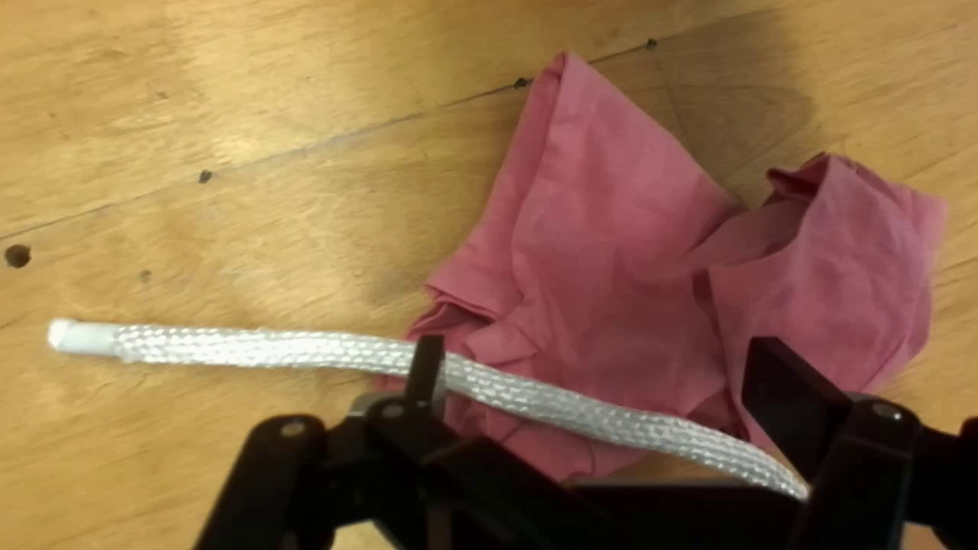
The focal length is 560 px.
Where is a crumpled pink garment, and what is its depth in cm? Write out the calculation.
Pixel: (611, 252)
Edge pixels: (491, 195), (913, 354)
Size in pixels = √((913 - 491)² + (354 - 195)²) = 451 px
Real size ≈ 17.6 cm
Distance from the camera = focal length · real size / size in pixels = 560 · 17.6 / 451 = 21.9 cm
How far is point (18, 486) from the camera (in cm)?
21.7
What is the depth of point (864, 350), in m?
0.205
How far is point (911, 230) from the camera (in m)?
0.202
